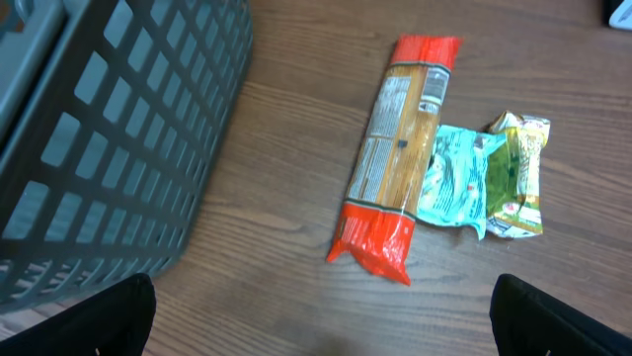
[INFO] camera-to-teal packet near (452, 197) distance: 34 centimeters
[INFO] lateral correction for the teal packet near (452, 197): 14 centimeters to the right
[INFO] fingertip-to-long orange-red package near (376, 222) distance: 24 centimeters
